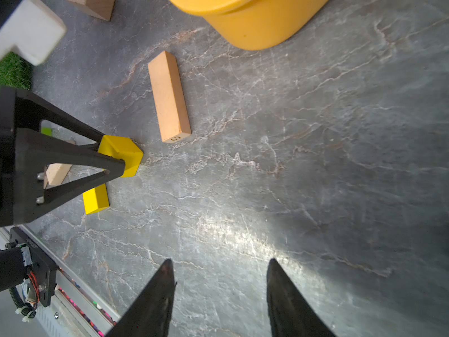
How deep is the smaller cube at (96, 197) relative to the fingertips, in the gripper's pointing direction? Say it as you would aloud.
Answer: one hundred twenty-two millimetres
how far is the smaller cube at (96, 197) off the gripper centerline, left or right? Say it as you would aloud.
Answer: one hundred forty-eight millimetres left
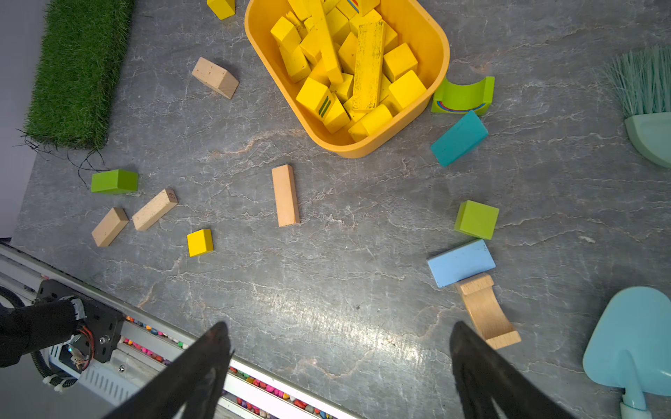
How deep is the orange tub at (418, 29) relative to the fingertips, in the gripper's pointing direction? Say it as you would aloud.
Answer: two hundred forty-five millimetres
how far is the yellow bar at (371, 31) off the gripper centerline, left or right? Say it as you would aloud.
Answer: thirty-eight millimetres right
